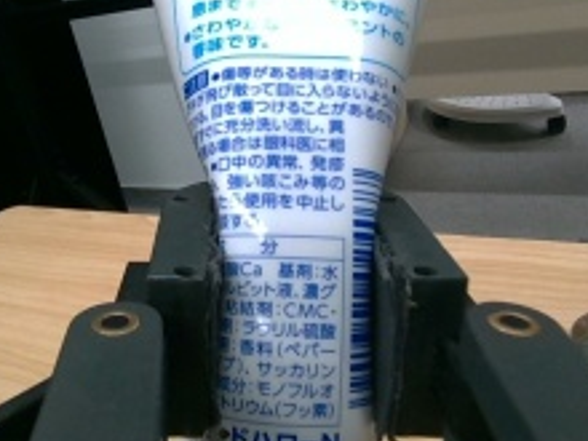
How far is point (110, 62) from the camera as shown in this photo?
1460 mm

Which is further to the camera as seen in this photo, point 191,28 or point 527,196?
point 527,196

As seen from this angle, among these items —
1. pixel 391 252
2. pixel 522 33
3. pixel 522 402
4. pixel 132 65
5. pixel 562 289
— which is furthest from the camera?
pixel 132 65

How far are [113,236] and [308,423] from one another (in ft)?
1.445

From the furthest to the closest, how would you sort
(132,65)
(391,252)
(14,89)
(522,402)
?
(132,65)
(14,89)
(391,252)
(522,402)

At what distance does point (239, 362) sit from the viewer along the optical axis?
0.279ft

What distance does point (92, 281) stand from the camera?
437 millimetres

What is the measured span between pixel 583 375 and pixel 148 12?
4.682 ft

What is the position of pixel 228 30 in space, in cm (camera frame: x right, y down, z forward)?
(-1.0, -2.9, 8.8)

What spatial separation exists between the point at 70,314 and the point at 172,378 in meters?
0.363

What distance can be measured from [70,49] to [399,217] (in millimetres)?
1388

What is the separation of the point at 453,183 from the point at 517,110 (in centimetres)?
30.5

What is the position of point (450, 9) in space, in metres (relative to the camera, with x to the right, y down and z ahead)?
(0.313, -0.428, 1.197)

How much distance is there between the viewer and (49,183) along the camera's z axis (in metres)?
1.418

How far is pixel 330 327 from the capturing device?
86 millimetres

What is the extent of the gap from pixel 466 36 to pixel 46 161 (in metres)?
1.009

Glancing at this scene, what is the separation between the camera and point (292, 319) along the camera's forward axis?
3.35 inches

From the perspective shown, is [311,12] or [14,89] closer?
[311,12]

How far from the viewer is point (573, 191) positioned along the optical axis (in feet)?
4.688

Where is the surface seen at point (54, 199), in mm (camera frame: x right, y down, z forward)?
(-619, -55, 1444)

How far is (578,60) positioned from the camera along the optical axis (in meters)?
1.177

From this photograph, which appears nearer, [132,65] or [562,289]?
[562,289]

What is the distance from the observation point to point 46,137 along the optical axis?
1389mm
